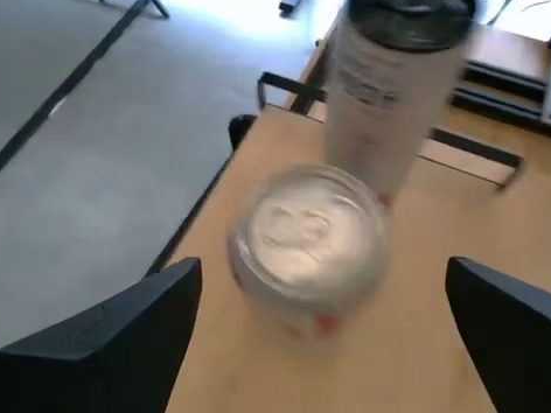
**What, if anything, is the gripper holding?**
Nothing; its fingers are open.

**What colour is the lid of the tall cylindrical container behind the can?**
The lid of the tall container is black.

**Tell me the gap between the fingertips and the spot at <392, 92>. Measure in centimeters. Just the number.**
8.2

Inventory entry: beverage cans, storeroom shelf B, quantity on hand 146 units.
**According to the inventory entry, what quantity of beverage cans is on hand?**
The inventory entry lists 146 units on hand.

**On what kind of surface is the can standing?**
The can is standing on a light wood-coloured tabletop.

